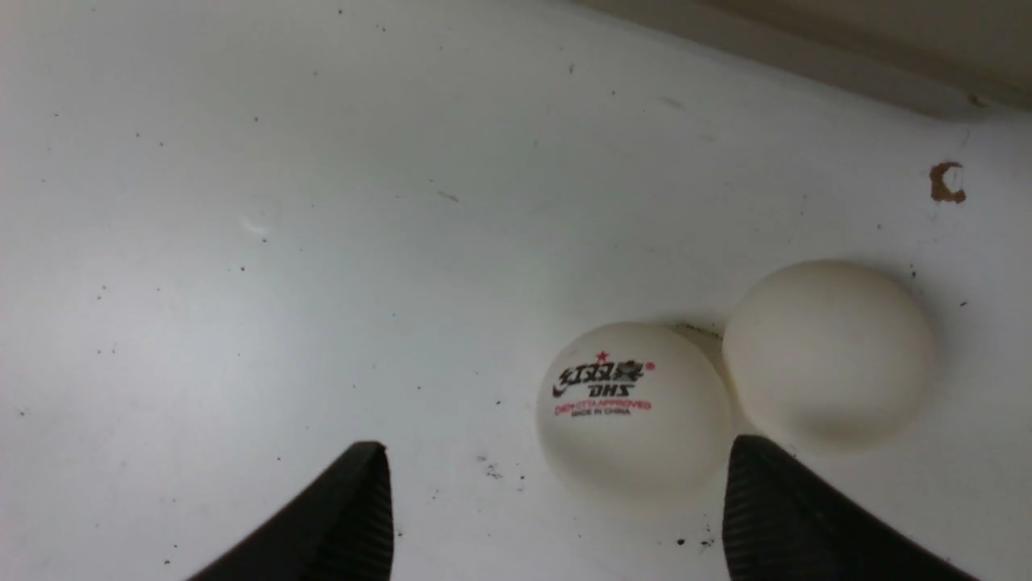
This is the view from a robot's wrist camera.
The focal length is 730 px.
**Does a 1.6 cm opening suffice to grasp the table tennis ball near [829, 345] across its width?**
no

